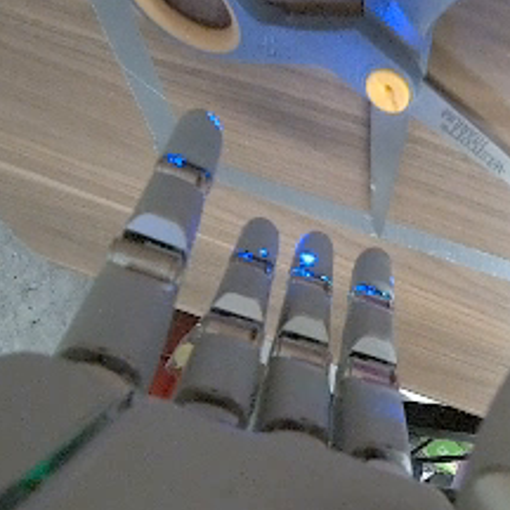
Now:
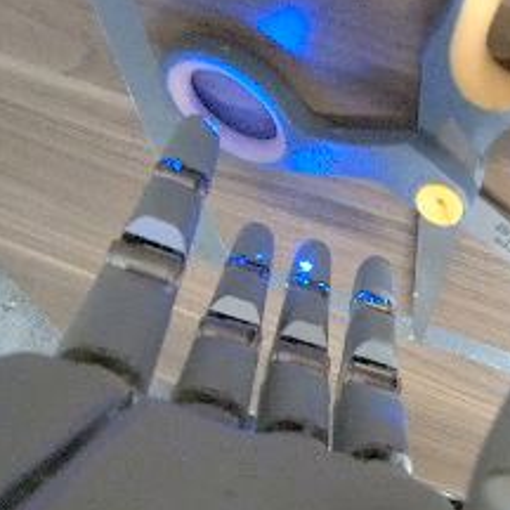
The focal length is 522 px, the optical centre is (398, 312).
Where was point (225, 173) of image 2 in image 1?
[182, 67]
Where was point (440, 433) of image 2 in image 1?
[406, 334]
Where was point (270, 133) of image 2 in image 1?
[224, 22]
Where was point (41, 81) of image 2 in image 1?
out of view
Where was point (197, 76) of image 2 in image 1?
out of view
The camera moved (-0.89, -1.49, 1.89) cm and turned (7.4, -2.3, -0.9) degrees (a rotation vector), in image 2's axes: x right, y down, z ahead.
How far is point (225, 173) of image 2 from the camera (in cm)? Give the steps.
Same point in image 1: (182, 67)
Lens distortion: small, but non-square pixels can throw off triangulation
Estimated depth ≈ 23.1 cm
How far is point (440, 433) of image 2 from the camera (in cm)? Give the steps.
Same point in image 1: (406, 334)
Lens distortion: small, but non-square pixels can throw off triangulation
Estimated depth ≈ 40.2 cm
